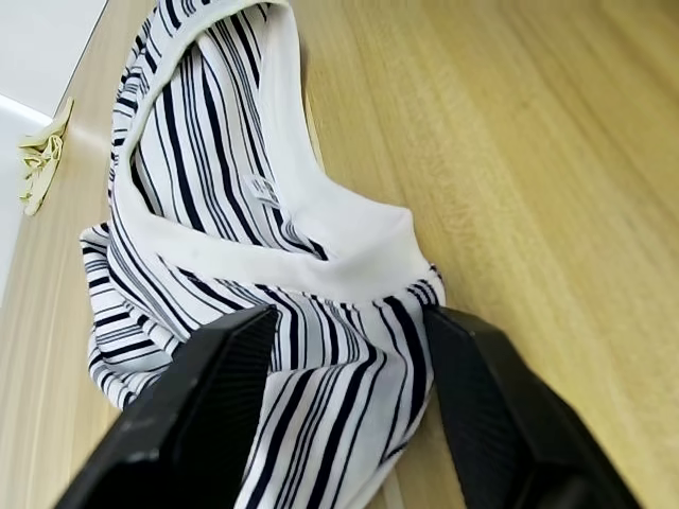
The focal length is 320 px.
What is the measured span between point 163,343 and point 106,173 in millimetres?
290

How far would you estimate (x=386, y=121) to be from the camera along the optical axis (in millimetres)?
135

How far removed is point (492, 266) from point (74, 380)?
0.346 metres

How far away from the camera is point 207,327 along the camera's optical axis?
7.5 centimetres

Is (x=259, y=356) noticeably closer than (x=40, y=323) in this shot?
Yes

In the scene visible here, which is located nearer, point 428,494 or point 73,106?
point 428,494

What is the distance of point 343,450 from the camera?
0.095 meters

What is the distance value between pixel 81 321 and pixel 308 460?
12.13 inches

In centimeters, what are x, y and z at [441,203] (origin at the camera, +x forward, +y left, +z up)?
(11.1, -3.4, 2.5)

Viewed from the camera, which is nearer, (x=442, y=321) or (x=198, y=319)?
(x=442, y=321)

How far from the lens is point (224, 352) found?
6.5 cm

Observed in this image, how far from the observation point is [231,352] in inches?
2.64

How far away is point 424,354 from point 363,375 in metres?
0.019

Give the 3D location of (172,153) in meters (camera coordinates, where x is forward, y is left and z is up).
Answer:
(0.193, 0.103, 0.074)

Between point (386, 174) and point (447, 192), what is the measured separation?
27 millimetres

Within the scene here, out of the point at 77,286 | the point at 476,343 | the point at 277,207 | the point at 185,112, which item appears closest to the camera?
the point at 476,343

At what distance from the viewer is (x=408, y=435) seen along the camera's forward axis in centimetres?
9.0

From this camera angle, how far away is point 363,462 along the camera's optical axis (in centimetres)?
9.2

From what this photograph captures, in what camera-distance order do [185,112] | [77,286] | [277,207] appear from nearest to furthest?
[277,207] → [185,112] → [77,286]

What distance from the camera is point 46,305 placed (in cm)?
39.3

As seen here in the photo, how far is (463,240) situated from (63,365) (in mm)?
379

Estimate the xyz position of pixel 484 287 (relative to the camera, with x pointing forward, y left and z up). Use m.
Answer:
(0.097, -0.042, -0.003)

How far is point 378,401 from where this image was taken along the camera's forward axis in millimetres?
94
